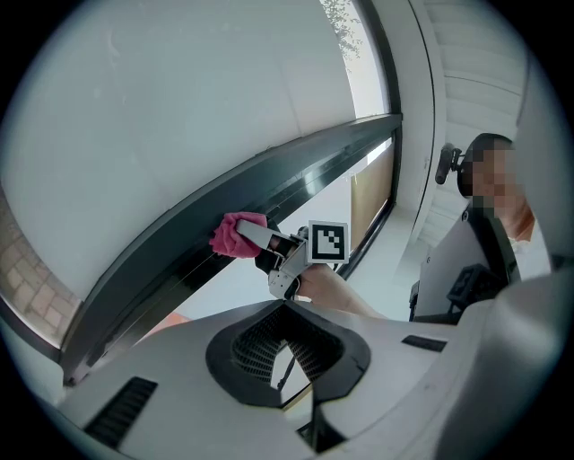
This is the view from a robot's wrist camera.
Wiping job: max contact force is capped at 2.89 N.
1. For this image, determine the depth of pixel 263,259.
25.7 centimeters
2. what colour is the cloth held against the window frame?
pink / magenta
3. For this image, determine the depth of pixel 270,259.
24.9 centimeters
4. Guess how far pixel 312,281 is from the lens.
22.9 centimeters
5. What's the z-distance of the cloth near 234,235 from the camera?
24.2 centimeters
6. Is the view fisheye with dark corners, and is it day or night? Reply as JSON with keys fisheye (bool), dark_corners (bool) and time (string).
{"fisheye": true, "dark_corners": true, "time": "day"}
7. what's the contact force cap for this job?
2.89 N
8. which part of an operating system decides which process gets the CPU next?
the scheduler
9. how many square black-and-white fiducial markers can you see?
There is one marker visible.
